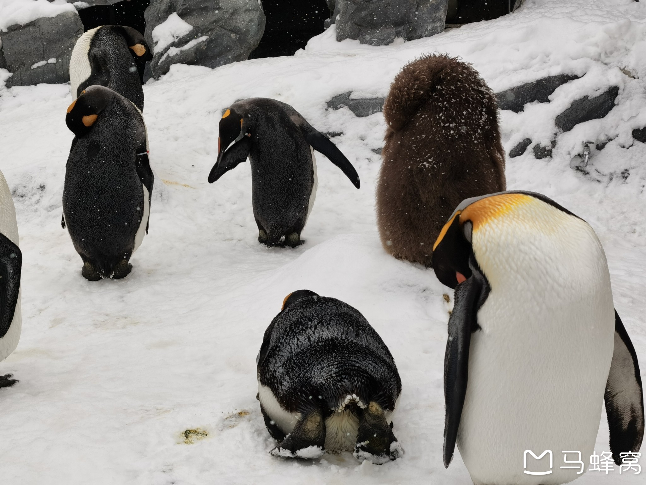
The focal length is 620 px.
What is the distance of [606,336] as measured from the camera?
5.05ft

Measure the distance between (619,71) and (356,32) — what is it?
3102mm

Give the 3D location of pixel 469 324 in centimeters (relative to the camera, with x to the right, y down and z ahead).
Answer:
(36, 20, 151)

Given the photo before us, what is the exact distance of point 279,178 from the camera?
4137mm

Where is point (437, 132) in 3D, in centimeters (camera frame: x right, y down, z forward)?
(52, -50, 283)

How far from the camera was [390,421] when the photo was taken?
76.7 inches

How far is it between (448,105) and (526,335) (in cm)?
158

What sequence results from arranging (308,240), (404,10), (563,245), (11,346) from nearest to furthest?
(563,245) < (11,346) < (308,240) < (404,10)

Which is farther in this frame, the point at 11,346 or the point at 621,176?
the point at 621,176

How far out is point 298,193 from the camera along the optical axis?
165 inches

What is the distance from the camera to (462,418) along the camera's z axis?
161 cm

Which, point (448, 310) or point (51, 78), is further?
point (51, 78)

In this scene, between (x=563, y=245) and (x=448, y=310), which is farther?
(x=448, y=310)

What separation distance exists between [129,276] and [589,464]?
2.92 m

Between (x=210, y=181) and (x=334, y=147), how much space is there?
2.85ft

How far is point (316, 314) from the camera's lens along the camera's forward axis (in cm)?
208

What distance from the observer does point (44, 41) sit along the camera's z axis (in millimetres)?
7203

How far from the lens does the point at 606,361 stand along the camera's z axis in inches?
61.4

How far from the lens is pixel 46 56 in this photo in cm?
724

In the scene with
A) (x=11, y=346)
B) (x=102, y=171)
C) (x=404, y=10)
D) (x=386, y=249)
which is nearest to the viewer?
(x=11, y=346)

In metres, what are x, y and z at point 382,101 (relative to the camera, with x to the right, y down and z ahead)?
(0.50, -1.17, 5.19)

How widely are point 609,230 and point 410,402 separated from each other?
2.42m

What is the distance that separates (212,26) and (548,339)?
266 inches
